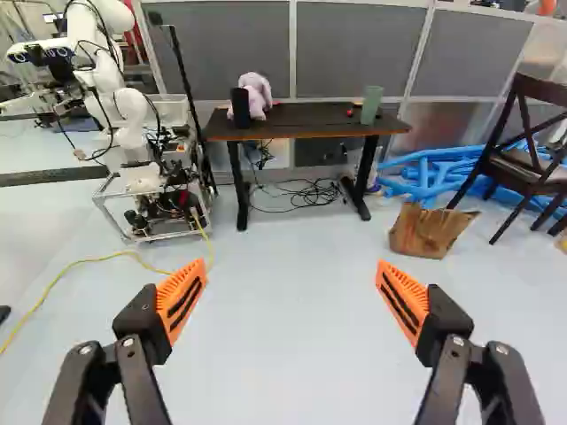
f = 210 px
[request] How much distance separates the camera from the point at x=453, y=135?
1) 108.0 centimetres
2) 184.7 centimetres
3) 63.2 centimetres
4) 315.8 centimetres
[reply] 2
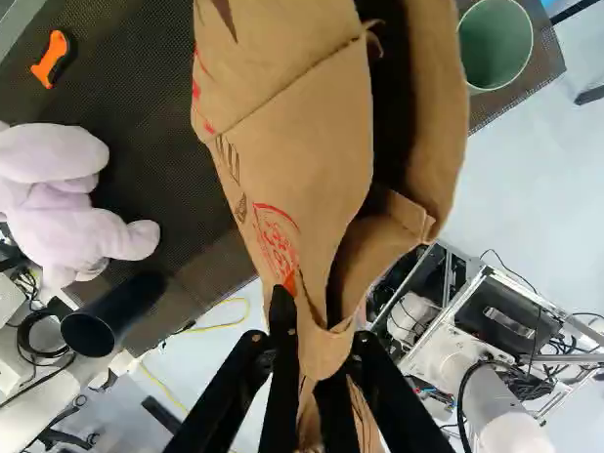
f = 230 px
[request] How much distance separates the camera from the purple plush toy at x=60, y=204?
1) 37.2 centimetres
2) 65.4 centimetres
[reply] 1
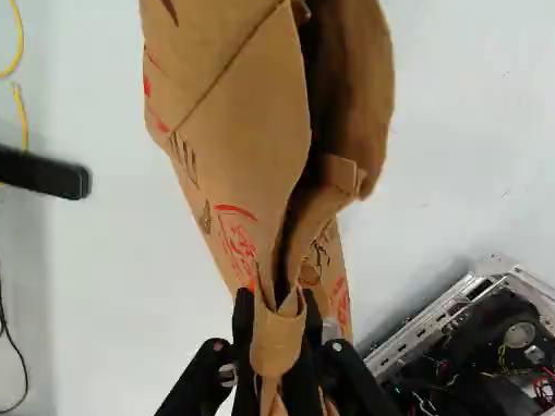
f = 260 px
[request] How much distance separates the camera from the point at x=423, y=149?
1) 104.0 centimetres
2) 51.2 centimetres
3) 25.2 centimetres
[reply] 2
